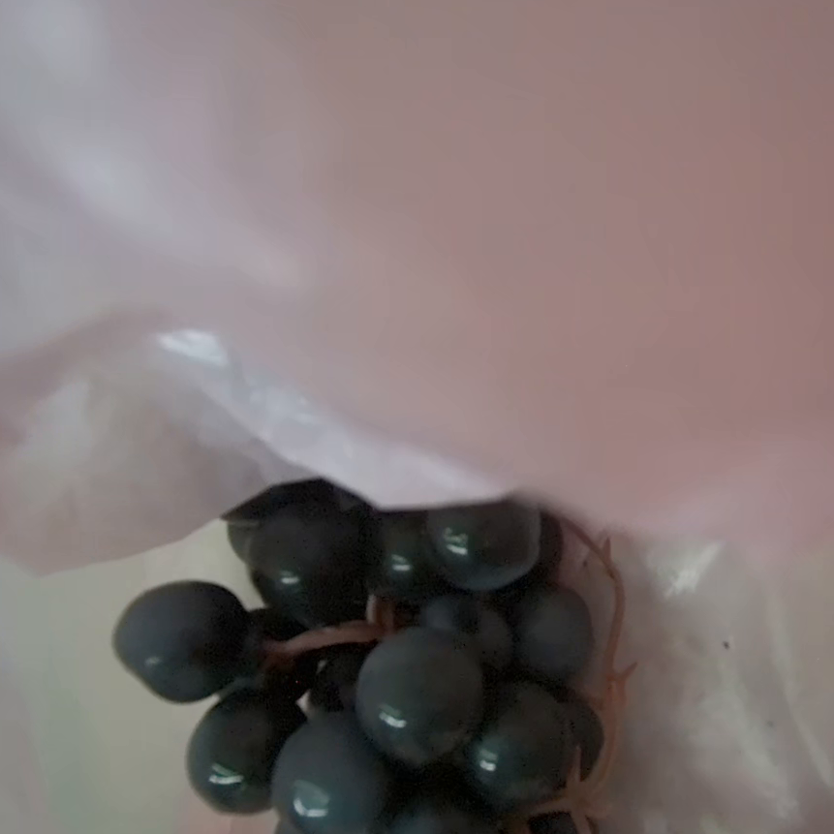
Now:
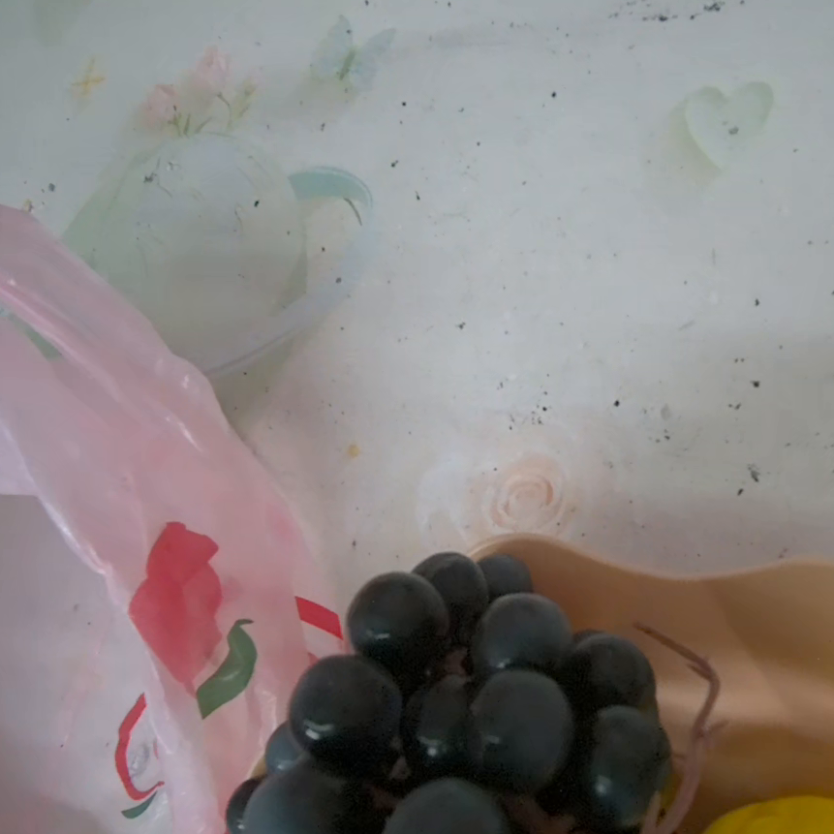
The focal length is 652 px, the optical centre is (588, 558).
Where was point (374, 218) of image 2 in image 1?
out of view
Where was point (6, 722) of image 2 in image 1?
hidden
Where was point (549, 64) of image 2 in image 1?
out of view
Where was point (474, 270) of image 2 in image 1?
out of view
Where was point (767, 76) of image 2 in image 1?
out of view
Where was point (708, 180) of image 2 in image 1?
out of view
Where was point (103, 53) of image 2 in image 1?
out of view
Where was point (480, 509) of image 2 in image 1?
out of view
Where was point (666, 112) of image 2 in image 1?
out of view
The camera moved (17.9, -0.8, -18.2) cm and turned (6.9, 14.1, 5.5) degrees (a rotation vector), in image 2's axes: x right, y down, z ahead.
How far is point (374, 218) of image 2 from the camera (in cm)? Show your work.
Match in image 1: out of view, so can't triangulate
Depth by eye ≈ 30.1 cm
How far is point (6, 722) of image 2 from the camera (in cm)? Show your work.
Match in image 1: hidden, so can't triangulate
Depth by eye ≈ 33.3 cm
